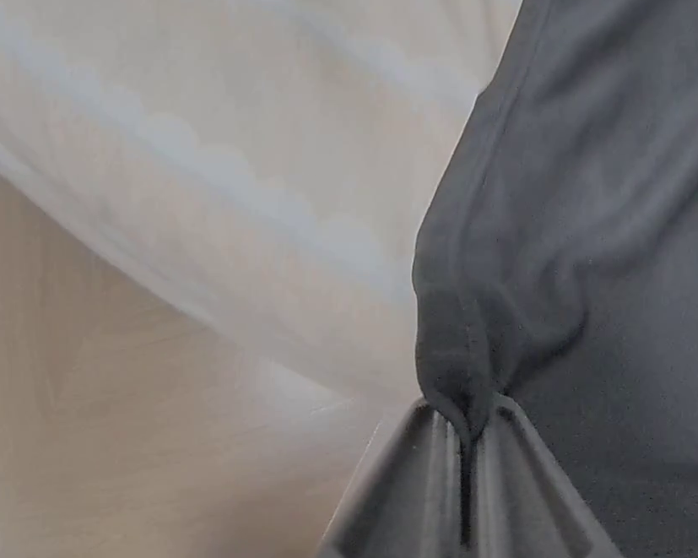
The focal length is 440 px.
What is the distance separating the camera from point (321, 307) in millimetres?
169

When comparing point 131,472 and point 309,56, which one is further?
point 131,472

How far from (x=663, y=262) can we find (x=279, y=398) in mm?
517

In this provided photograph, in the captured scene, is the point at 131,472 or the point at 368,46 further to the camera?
the point at 131,472

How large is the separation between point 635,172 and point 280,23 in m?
0.16

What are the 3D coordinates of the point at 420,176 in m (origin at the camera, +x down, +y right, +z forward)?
(-0.038, 0.026, 0.161)

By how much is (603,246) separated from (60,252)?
726 millimetres

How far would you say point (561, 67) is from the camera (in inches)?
6.14

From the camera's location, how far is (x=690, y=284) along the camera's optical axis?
140mm

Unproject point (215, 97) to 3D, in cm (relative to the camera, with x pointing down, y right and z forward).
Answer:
(-7.0, -5.7, 16.9)

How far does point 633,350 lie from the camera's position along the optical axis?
0.14 meters

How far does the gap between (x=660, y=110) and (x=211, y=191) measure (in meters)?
0.20

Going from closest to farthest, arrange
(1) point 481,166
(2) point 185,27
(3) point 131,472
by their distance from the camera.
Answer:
(1) point 481,166 → (2) point 185,27 → (3) point 131,472

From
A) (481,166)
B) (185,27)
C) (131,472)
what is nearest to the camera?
(481,166)

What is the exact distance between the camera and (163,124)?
171mm

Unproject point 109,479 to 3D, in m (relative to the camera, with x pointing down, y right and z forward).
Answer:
(0.279, -0.330, 0.576)

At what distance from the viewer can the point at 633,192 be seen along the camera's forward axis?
14.0 cm

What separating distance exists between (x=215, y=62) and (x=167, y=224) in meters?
0.07

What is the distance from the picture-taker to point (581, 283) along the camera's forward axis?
141 millimetres

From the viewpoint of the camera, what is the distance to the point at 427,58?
165mm

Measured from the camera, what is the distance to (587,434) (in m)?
0.14

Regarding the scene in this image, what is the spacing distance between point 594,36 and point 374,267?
0.15m

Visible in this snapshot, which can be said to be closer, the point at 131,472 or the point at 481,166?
the point at 481,166
